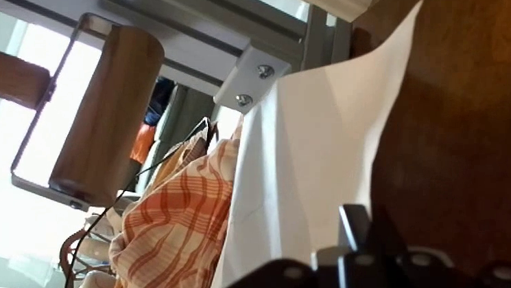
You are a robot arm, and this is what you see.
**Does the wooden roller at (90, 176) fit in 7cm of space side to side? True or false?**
True

